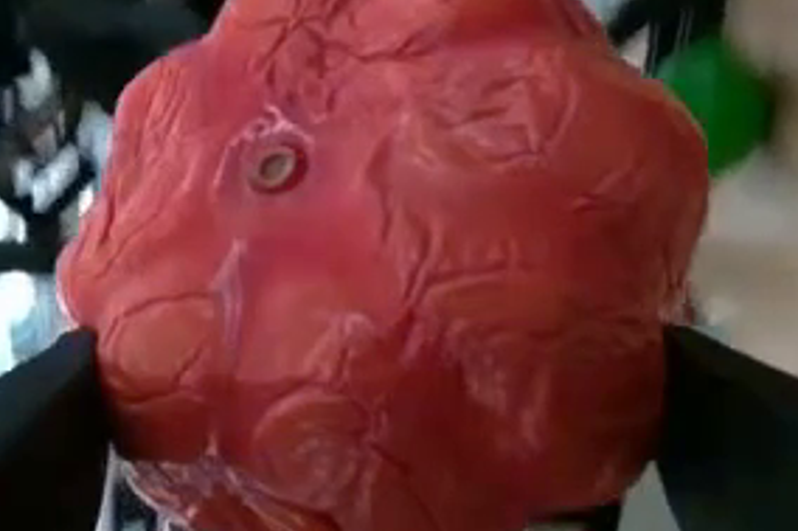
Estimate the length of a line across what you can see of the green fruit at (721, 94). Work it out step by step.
True span ≈ 7.0 cm
Edge pixels: (693, 42), (752, 151)
Span in the image = √((752 - 693)² + (151 - 42)²) = 124 px
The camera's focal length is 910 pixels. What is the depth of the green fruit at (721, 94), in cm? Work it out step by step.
Distance from the camera = focal length × true span / span in the image = 910 × 7.0 / 124 = 51.4 cm
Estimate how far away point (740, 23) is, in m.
0.571
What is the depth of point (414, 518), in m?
0.091
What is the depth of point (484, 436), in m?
0.090
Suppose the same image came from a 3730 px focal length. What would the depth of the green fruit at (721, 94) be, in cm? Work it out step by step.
Distance from the camera = focal length × true span / span in the image = 3730 × 7.0 / 124 = 210.6 cm
